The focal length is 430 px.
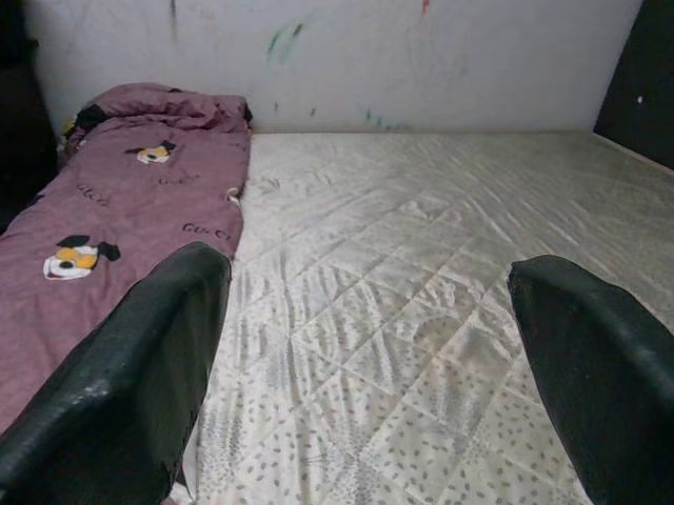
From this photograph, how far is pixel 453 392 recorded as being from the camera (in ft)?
1.828

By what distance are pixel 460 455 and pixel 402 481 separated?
0.252 feet

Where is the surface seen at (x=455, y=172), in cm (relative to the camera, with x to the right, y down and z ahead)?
(32.6, -21.0, 118.9)

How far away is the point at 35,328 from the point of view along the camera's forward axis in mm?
584

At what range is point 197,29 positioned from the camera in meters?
1.210

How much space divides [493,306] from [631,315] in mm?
678

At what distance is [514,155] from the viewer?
4.364 feet

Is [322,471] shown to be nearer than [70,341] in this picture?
Yes

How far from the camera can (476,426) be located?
516 millimetres

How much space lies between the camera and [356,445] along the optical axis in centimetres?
49.0

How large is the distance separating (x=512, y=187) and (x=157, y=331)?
1.176m

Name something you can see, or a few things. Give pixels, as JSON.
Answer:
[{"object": "pale wall", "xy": [421, 64]}]

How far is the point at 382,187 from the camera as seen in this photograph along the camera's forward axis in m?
1.075

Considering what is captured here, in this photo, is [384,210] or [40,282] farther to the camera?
[384,210]

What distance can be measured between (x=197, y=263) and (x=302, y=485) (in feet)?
1.449

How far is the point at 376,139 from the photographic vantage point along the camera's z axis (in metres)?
1.381

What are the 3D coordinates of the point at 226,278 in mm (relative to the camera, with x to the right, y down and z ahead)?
(-25, 7, 97)

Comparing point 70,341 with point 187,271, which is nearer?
point 187,271
